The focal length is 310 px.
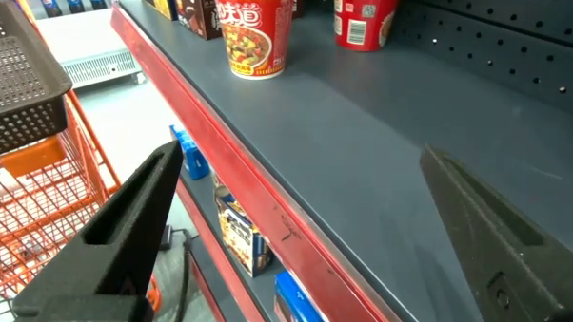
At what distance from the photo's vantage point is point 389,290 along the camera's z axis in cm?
19.7

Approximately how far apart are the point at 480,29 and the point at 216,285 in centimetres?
91.4

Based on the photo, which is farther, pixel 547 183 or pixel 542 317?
pixel 547 183

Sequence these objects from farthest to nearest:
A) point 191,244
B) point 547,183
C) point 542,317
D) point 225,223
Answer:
point 191,244 > point 225,223 > point 547,183 > point 542,317

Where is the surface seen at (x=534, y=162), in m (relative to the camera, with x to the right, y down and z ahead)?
(0.217, 0.002, 0.275)

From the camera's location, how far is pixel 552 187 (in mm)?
254

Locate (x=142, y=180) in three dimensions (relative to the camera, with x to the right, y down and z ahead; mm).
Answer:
(-45, 6, 96)

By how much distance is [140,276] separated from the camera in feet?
0.274

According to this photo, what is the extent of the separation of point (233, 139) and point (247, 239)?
28.3 centimetres

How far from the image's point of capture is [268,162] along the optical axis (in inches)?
10.92

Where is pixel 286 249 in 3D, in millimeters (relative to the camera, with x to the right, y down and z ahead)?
(-1, 72, 254)

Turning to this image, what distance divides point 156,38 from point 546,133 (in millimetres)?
505

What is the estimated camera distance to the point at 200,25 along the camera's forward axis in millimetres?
458

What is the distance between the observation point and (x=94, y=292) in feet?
0.207

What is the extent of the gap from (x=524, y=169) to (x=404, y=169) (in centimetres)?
10.4

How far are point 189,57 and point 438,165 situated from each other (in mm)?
391

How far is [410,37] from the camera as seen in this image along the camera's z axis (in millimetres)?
448

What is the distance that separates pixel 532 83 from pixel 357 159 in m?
0.249

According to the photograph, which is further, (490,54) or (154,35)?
(154,35)

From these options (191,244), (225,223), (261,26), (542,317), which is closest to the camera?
(542,317)

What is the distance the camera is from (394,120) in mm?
320

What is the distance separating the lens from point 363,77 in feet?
1.259

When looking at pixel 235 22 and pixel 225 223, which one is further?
pixel 225 223
